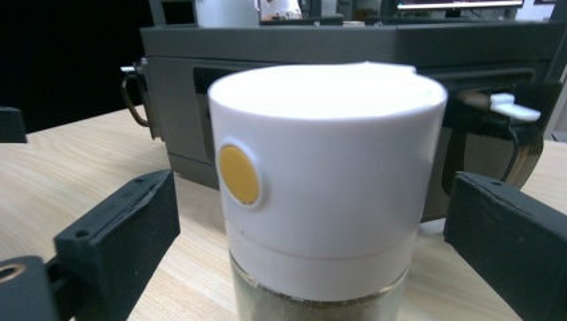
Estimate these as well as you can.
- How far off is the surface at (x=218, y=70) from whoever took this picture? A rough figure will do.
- About 9 inches.
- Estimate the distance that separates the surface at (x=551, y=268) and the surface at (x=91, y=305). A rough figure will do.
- About 4 inches.
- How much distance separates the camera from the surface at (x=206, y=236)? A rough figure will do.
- About 10 inches.
